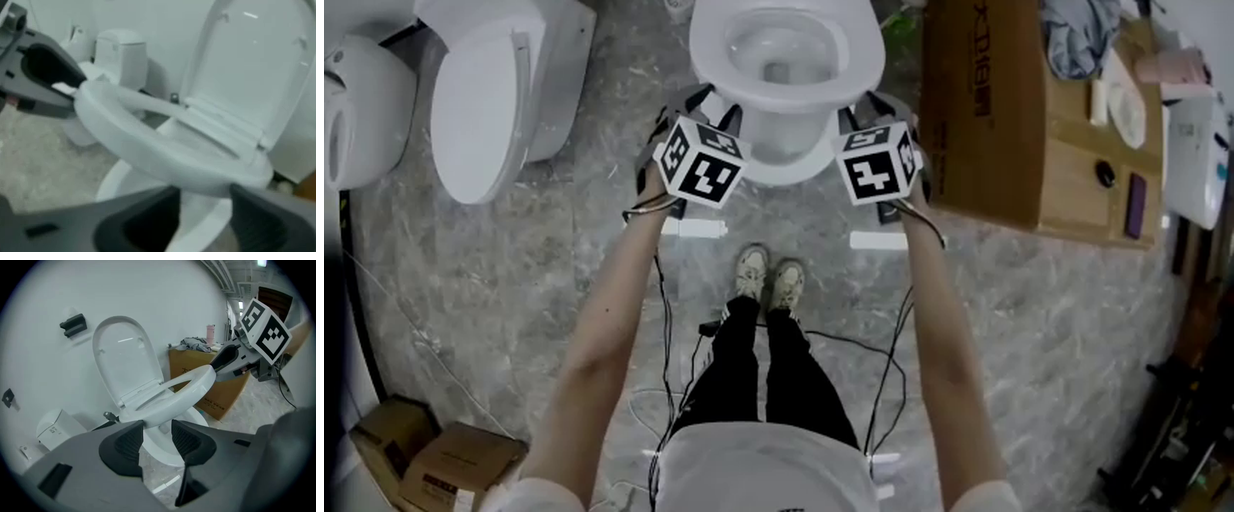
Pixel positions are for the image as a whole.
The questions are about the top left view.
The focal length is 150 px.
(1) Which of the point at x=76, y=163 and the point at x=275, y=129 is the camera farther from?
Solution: the point at x=76, y=163
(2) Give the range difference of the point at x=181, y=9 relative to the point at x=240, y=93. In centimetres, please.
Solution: 24.3 centimeters
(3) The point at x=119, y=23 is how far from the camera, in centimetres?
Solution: 119.9 centimeters
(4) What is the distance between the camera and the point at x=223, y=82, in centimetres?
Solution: 45.8 centimeters
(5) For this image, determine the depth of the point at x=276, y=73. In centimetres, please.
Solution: 31.4 centimeters
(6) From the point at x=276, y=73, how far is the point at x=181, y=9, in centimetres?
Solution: 66.1 centimeters
